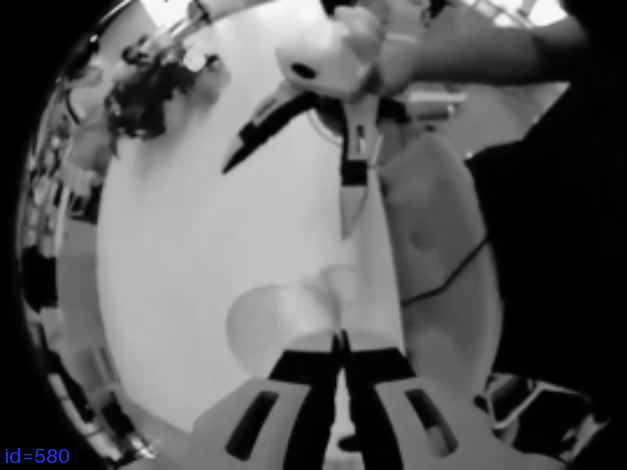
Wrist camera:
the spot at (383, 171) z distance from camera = 39.8 cm
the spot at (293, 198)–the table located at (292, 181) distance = 3.7 cm
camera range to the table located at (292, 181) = 40.8 cm
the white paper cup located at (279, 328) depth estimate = 9.4 cm
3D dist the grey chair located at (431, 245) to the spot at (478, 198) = 11.8 cm
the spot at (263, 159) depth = 42.1 cm
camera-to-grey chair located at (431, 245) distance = 33.0 cm
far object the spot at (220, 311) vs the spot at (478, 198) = the spot at (220, 311)
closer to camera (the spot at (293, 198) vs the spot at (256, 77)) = the spot at (293, 198)
